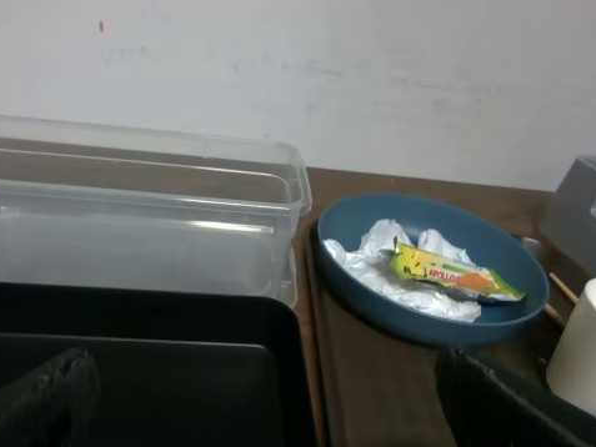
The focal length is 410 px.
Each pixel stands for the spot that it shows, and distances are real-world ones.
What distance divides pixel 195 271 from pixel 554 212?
0.465m

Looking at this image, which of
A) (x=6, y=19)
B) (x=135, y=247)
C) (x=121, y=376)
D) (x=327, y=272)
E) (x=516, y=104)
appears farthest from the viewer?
(x=516, y=104)

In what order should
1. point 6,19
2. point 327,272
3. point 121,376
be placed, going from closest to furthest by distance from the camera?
1. point 121,376
2. point 327,272
3. point 6,19

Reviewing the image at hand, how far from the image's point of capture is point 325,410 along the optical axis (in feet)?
0.887

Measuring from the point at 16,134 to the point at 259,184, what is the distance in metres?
0.242

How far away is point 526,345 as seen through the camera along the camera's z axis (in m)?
0.359

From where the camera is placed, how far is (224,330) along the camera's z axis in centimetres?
30.1

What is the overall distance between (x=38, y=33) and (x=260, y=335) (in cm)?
49.7

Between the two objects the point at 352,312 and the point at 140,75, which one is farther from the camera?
the point at 140,75

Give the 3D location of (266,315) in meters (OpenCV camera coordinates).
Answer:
(-0.024, 0.068, 0.300)

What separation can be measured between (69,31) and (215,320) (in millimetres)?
451

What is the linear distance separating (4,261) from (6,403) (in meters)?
0.305

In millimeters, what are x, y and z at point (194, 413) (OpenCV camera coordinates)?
(-66, 121, 251)

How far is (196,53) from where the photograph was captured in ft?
1.750

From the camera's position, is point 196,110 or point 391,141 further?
point 391,141

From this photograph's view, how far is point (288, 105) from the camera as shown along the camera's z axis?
580 millimetres

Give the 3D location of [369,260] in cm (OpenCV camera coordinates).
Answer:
(6.8, 3.6, 40.3)

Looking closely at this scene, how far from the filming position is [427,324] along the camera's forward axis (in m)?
0.308

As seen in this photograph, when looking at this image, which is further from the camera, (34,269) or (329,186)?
(329,186)

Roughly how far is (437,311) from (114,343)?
0.255 metres

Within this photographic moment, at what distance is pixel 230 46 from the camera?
0.534m

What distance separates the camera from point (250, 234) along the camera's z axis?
0.302m

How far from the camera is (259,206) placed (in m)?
0.287
